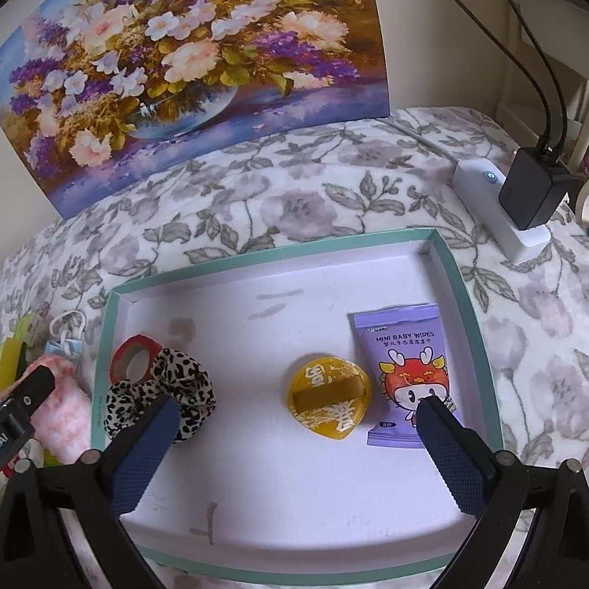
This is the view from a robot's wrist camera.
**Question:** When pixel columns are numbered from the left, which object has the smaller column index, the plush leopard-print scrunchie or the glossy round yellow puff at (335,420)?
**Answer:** The plush leopard-print scrunchie

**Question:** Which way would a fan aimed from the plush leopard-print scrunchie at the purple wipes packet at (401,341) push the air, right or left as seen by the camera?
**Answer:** Right

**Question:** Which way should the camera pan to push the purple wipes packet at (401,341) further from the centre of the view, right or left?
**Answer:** Left

